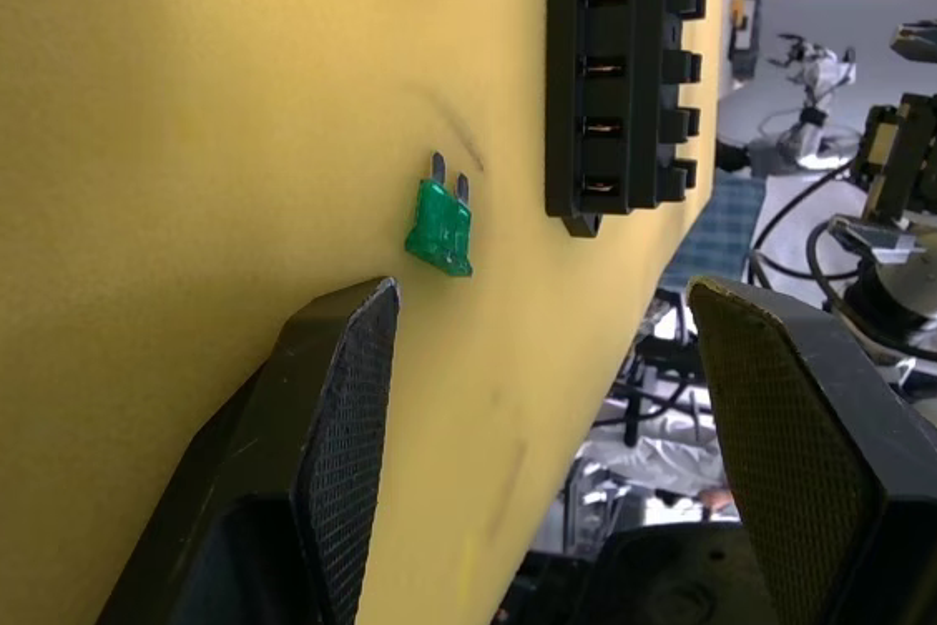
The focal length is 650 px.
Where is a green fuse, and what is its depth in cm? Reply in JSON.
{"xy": [442, 225], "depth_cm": 11.8}
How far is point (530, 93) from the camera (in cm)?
16.0
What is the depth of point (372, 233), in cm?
10.3
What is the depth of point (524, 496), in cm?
17.4
